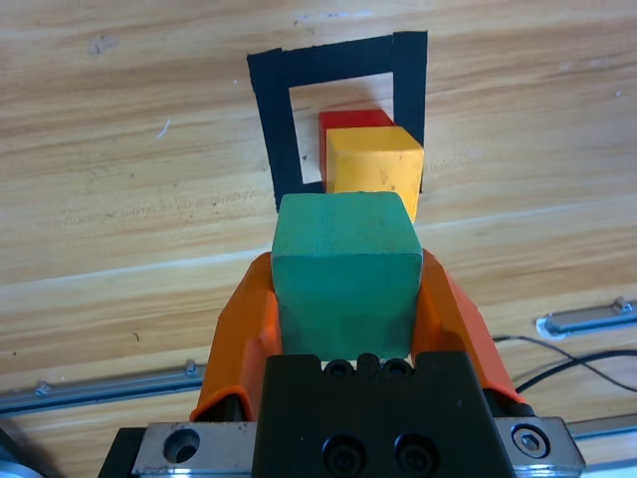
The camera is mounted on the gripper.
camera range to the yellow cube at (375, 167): 177 millimeters
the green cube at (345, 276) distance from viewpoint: 112 millimeters
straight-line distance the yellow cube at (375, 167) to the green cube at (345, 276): 81 millimeters
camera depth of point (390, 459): 61 millimeters
